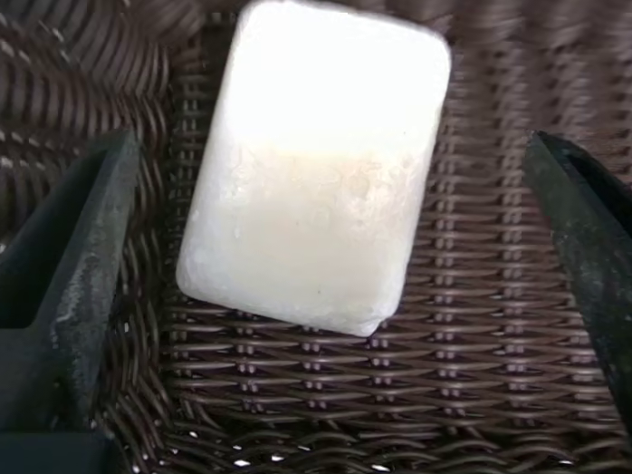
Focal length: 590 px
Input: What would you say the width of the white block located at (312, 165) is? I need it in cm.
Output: I'd estimate 6.0 cm.
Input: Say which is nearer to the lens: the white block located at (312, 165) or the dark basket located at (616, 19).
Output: the white block
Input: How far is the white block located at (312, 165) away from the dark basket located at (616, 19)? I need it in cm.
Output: Straight line: 10.9 cm.
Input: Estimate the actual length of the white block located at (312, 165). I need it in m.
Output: Roughly 0.086 m at its longest.
